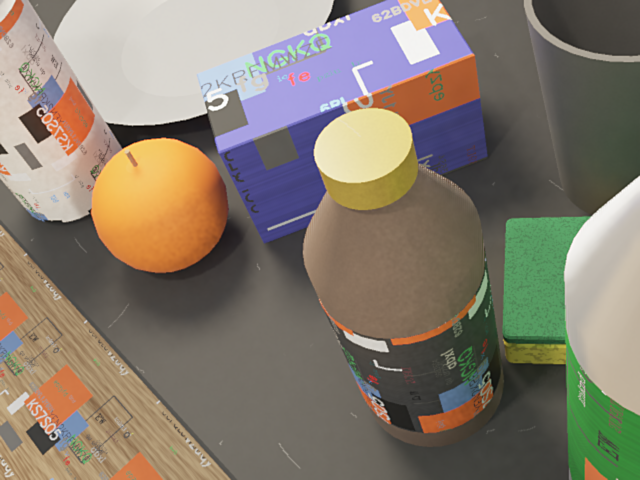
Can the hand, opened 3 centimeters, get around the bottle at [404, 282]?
no
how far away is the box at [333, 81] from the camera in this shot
40 centimeters
